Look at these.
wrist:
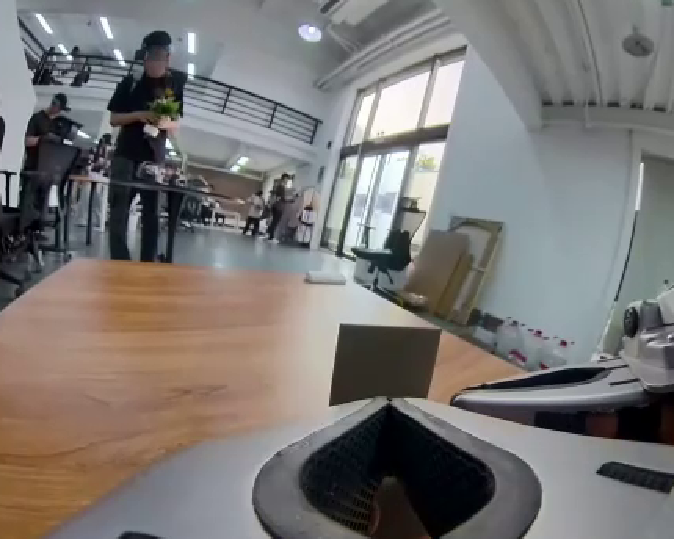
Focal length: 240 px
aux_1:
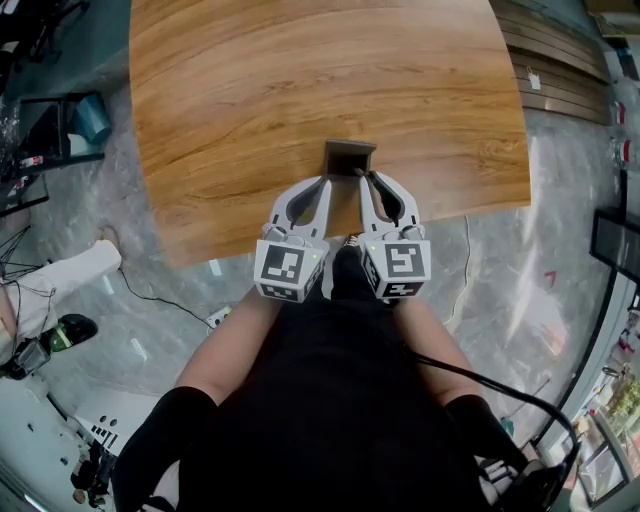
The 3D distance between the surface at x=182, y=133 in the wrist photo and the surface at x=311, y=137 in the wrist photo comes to 3.26 m.
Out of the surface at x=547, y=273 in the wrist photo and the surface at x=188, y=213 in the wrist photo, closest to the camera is the surface at x=547, y=273 in the wrist photo.
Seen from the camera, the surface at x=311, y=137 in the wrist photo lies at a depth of 5.84 m.
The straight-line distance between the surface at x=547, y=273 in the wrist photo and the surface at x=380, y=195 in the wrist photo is 3.14 m.
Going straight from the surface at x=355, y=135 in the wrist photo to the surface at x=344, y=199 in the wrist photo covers 1.58 m.
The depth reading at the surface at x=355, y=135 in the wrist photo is 5.10 m.
